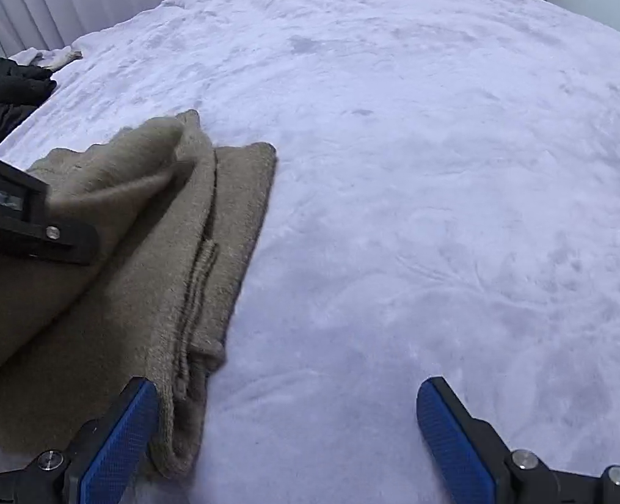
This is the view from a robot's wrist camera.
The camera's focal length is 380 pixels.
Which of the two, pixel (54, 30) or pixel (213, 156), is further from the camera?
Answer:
pixel (54, 30)
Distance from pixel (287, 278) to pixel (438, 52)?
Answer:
308 mm
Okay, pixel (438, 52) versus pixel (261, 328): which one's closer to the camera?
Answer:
pixel (261, 328)
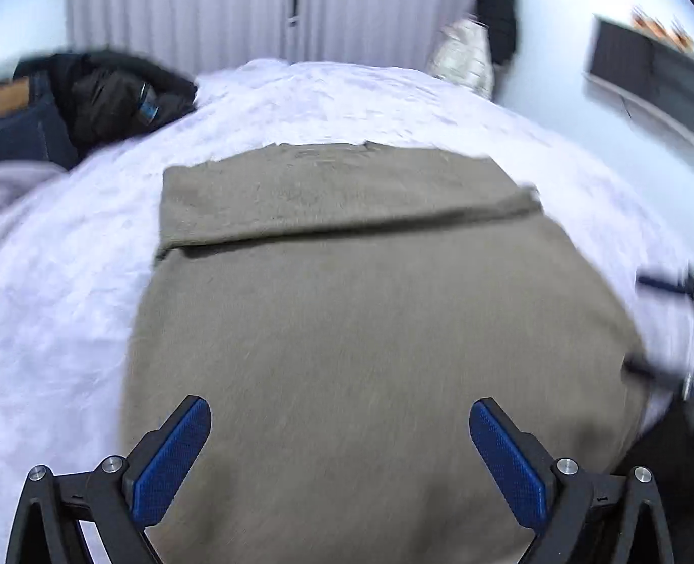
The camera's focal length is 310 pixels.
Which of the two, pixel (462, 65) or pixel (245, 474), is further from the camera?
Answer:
pixel (462, 65)
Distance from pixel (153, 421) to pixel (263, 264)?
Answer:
135 mm
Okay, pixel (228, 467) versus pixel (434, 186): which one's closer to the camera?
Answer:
pixel (228, 467)
